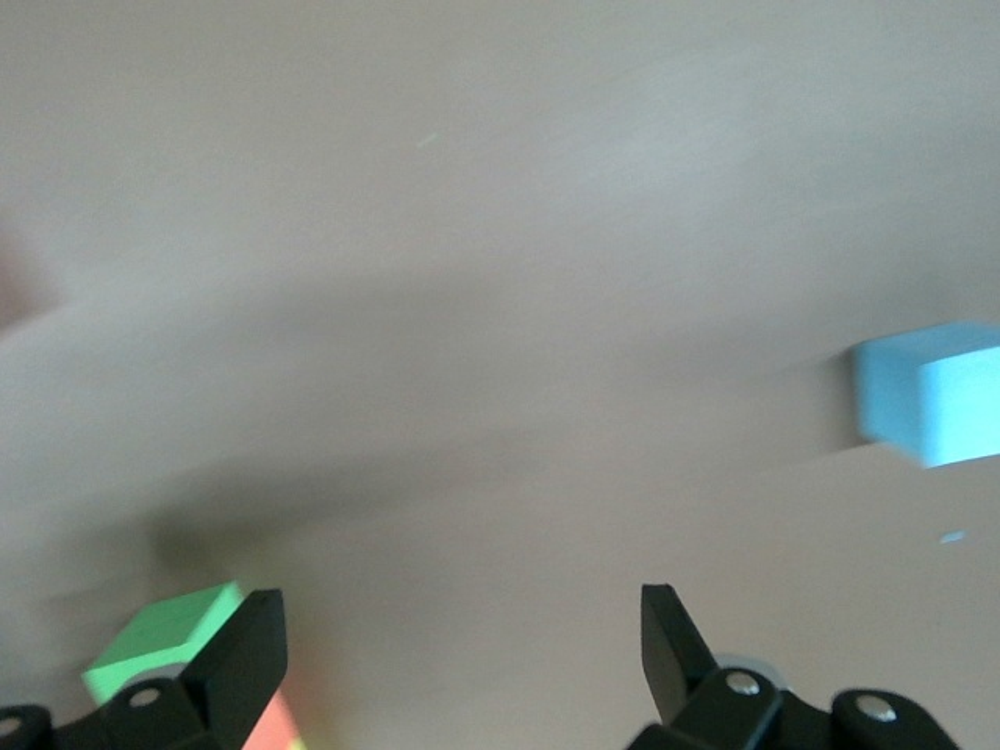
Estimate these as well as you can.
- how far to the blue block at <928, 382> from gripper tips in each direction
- 23.2 centimeters right, 4.0 centimeters up and 14.9 centimeters forward
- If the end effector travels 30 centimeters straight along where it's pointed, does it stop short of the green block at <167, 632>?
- No
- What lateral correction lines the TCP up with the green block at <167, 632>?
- 18.0 centimeters left
